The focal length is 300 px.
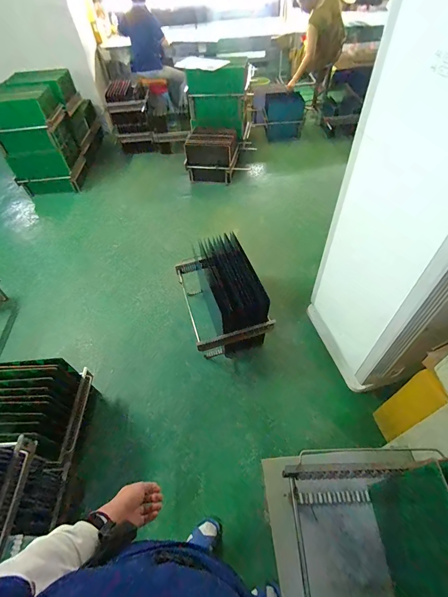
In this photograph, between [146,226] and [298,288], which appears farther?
[146,226]

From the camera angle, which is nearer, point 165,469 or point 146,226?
point 165,469

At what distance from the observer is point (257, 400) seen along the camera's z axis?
1662mm

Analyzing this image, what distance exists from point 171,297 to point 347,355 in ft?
3.896

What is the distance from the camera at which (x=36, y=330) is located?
6.633 feet

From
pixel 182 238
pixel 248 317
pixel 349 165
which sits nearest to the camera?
pixel 349 165

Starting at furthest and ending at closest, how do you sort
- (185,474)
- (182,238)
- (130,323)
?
(182,238) → (130,323) → (185,474)

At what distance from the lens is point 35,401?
128.2 cm

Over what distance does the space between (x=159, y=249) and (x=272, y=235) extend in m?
0.959

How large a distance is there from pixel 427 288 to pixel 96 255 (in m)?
2.245

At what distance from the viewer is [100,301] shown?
7.013 ft

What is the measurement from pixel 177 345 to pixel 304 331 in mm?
804

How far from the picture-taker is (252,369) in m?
1.746

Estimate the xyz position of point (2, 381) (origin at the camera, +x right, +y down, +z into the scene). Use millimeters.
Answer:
(-964, 362, 1297)

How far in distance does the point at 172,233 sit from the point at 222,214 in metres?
0.531

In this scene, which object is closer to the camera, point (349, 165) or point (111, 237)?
point (349, 165)

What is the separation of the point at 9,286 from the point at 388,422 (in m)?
2.690

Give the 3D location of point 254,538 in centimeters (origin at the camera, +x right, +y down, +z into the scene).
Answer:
(12.9, 101.7, 125.9)

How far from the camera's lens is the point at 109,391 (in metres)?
1.712

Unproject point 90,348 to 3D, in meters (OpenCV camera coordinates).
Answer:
(-0.846, 0.315, 1.889)

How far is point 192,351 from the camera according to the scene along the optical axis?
1.810 meters

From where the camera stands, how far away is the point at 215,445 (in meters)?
1.479

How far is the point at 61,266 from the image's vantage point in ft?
7.881
